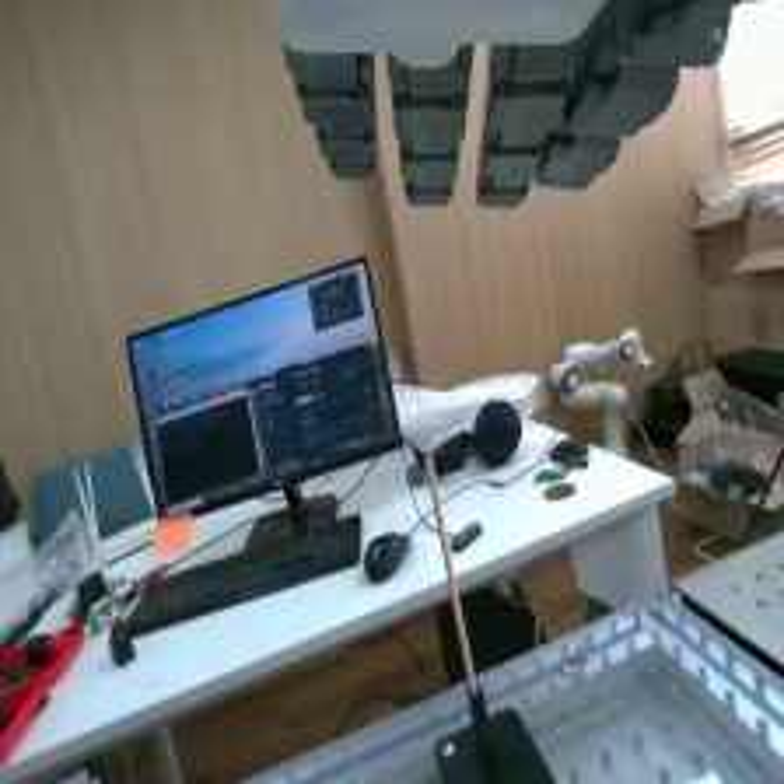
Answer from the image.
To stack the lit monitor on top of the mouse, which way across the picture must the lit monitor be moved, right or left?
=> right
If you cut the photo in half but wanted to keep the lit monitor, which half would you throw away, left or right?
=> right
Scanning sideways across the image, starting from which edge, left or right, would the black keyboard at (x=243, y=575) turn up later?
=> right
